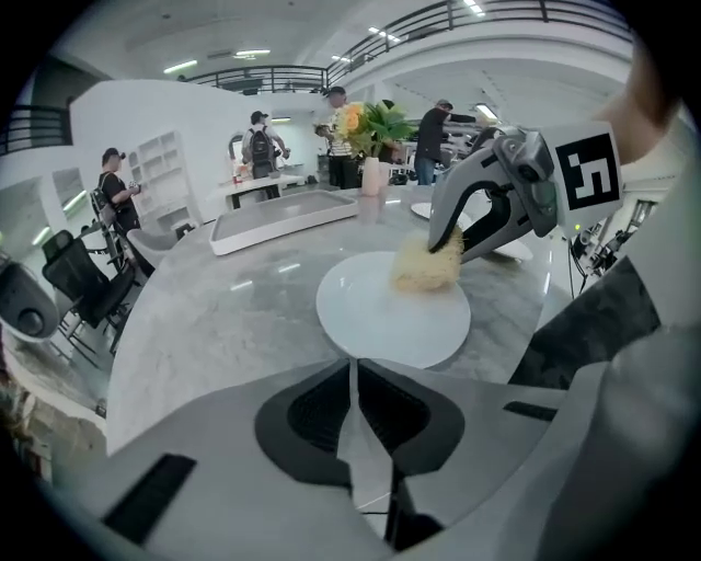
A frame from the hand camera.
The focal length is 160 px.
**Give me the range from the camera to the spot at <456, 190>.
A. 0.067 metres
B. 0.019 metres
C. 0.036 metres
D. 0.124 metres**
D

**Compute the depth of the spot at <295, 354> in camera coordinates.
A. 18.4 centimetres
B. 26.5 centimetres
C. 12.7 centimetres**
C

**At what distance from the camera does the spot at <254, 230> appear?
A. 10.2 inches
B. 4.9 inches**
A

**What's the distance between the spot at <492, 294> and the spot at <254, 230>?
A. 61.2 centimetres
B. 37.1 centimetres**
B

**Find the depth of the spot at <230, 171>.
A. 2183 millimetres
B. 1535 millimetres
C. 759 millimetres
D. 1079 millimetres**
A

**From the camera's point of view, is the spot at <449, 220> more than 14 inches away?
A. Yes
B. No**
B

